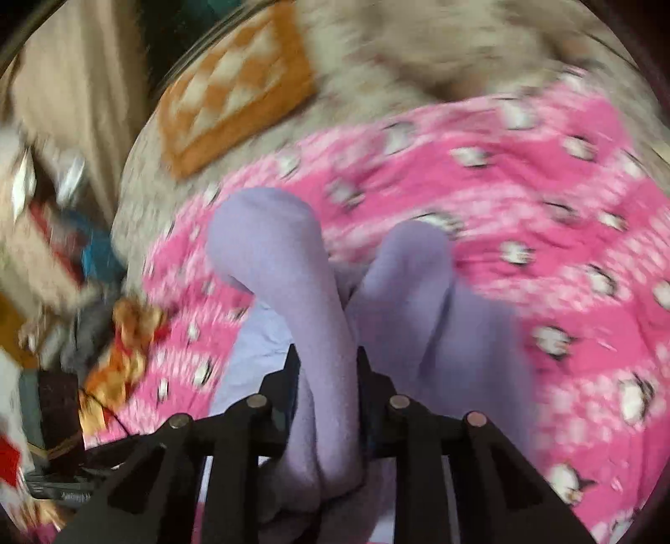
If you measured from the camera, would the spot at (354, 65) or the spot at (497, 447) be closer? spot at (497, 447)
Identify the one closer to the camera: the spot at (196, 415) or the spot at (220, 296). spot at (196, 415)
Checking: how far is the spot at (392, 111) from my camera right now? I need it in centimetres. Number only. 29.2
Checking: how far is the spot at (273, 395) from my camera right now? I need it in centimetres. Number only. 8.4
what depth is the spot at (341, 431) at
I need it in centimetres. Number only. 7.7
